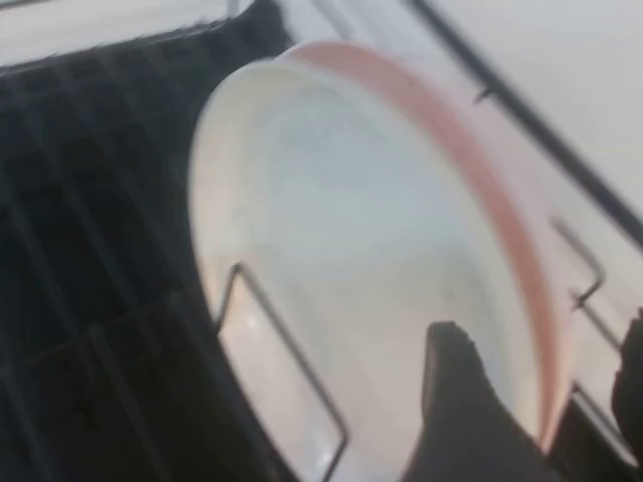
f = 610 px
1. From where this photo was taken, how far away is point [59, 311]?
11.8 inches
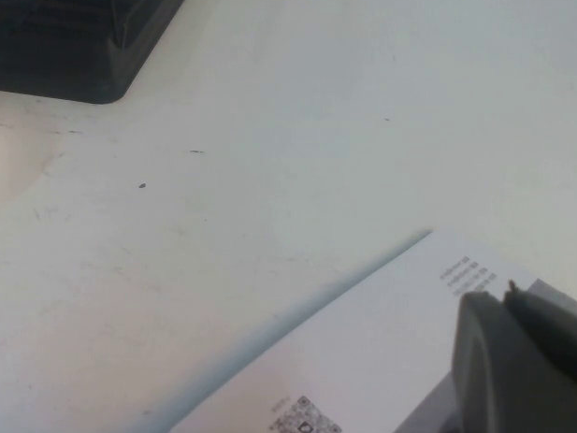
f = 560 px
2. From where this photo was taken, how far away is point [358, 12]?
21.9 inches
